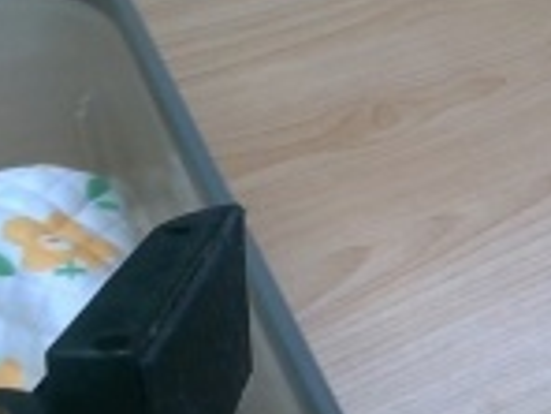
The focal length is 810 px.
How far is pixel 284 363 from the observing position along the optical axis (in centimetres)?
16.7

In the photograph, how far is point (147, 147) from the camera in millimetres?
246

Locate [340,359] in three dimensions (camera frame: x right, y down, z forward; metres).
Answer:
(0.022, 0.049, 0.261)

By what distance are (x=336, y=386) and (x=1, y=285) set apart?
4.00 inches

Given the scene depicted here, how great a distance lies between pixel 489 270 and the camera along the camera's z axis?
0.917ft

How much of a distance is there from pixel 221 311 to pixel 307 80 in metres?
0.264

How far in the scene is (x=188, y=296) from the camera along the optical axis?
82 mm

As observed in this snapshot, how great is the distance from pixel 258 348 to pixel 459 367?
3.95 inches

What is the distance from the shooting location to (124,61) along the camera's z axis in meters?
0.242

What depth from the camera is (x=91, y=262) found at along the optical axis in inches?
9.36

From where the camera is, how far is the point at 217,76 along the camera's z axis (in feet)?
1.140

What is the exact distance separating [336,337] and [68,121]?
115 mm

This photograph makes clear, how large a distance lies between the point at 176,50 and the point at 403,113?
10.3 centimetres

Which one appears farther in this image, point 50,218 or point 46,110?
point 46,110

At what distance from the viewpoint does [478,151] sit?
1.037 feet

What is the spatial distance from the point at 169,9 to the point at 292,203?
0.412 ft

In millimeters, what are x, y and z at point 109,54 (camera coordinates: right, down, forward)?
(-48, -46, 253)

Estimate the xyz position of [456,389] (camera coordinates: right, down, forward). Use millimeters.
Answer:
(58, 58, 251)

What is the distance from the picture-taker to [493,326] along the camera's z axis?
0.265 metres

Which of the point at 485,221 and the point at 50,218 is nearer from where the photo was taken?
the point at 50,218
